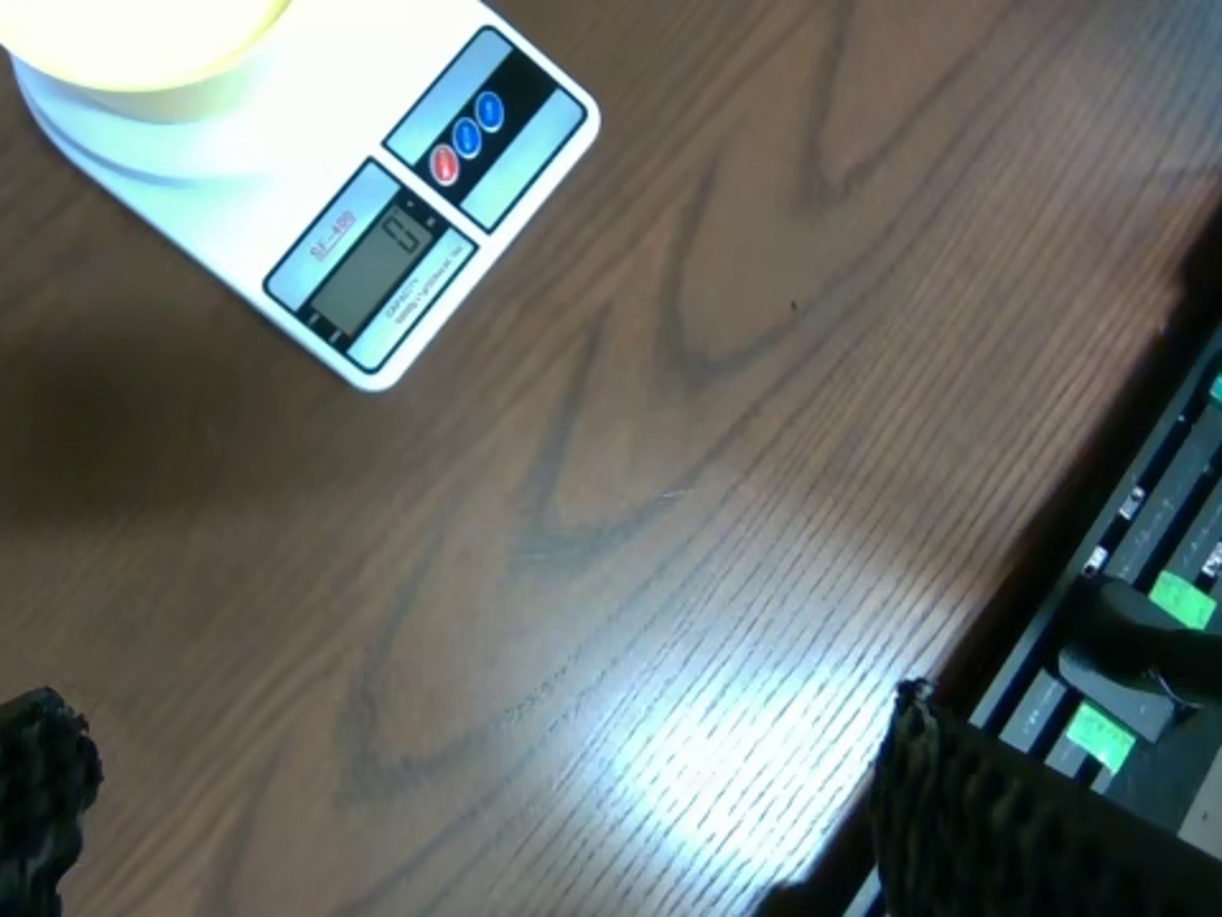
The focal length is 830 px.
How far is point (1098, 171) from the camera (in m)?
0.361
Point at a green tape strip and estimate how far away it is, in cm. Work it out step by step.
Position in the image: (1098, 734)
Endpoints: (1076, 718), (1125, 755)
Apparent size = sqrt((1125 - 1076)^2 + (755 - 718)^2) = 61 px
Physical size: about 2.5 cm
Depth = focal length * physical size / apparent size = 830 * 2.5 / 61 = 34.0 cm
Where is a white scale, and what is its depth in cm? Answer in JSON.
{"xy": [350, 192], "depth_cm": 32.0}
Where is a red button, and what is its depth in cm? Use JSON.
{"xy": [446, 164], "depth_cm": 32.6}
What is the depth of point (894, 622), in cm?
33.6
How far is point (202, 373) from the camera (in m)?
0.331
